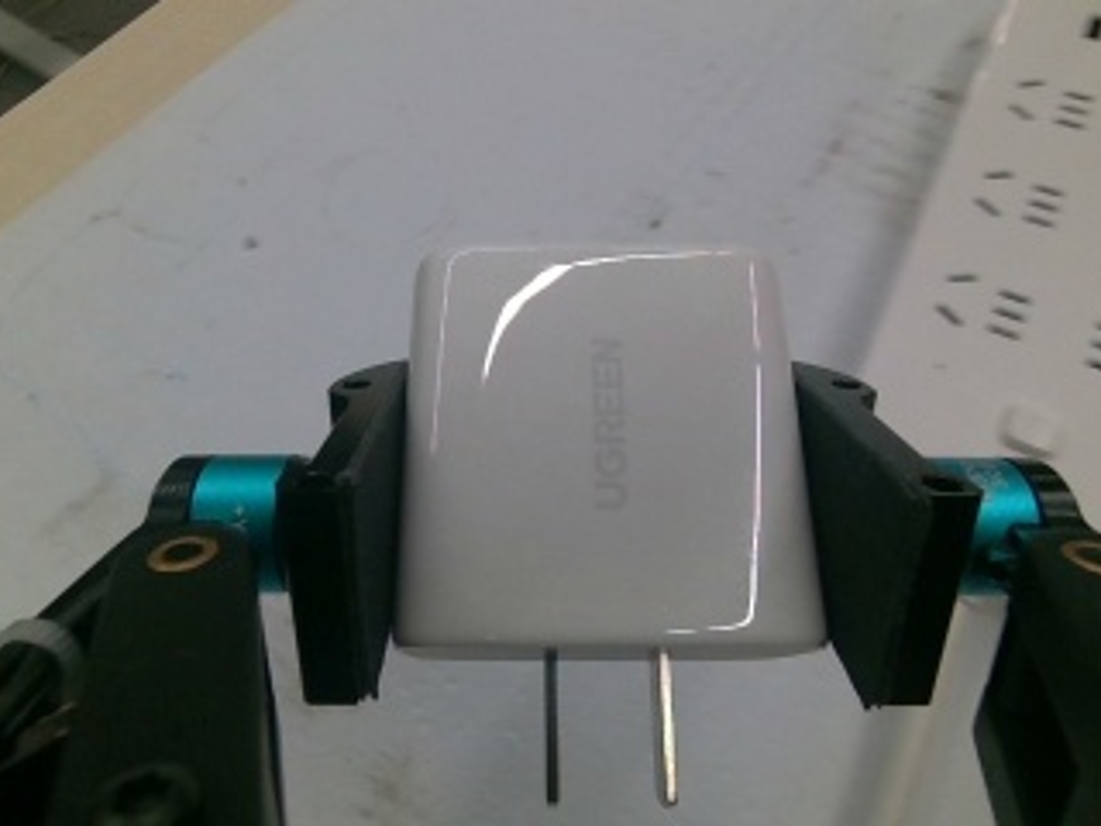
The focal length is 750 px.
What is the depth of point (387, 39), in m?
0.33
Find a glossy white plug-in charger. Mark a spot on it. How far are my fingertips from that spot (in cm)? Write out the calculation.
Where the fingertips would meet: at (590, 462), depth: about 11.4 cm
Glossy white plug-in charger: at (610, 507), depth: about 8.9 cm
Forward = object depth - fingertip depth = 8.9 - 11.4 = -2.5 cm
Right of the fingertips: about 0.0 cm
Down from the fingertips: about 0.4 cm
Straight-line distance = sqrt(forward^2 + right^2 + down^2) = sqrt((-2.5)^2 + 0.0^2 + 0.4^2) = 2.5 cm
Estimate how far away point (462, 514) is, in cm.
9.1
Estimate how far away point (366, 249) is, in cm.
27.3
